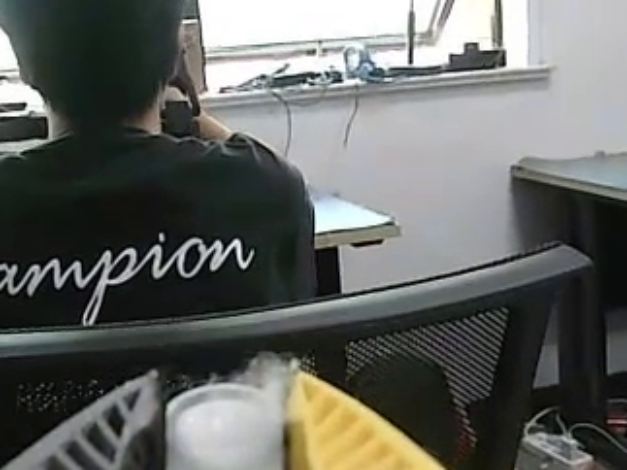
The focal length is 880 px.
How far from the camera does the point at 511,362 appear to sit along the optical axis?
0.538 metres

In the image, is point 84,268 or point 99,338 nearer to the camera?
point 99,338

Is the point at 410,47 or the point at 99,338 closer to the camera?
the point at 99,338

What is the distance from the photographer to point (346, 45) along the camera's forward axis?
222.4 centimetres

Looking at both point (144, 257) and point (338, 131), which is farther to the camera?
point (338, 131)

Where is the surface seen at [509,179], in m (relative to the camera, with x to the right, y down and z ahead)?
(0.498, -0.142, 2.308)

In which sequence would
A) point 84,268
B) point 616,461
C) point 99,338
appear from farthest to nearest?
point 616,461 → point 84,268 → point 99,338

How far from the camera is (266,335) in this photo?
0.463 metres

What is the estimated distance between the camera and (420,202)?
2.253 metres

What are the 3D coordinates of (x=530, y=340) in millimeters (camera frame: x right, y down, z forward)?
(126, 61, 533)

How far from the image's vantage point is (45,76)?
2.660 ft

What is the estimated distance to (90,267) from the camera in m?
0.752

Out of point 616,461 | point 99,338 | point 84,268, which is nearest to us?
point 99,338

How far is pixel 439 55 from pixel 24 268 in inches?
68.30

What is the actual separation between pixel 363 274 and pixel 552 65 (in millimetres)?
709

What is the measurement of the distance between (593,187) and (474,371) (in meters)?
1.548

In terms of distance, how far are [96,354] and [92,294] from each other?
0.314 m

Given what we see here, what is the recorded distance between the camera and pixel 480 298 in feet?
1.639

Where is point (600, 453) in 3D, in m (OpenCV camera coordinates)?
(0.635, 0.484, 2.063)

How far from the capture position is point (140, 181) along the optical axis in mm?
778

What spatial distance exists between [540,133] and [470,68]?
0.250 metres

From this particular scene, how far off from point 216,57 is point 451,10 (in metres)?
0.623

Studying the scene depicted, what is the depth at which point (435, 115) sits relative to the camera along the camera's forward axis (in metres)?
2.211
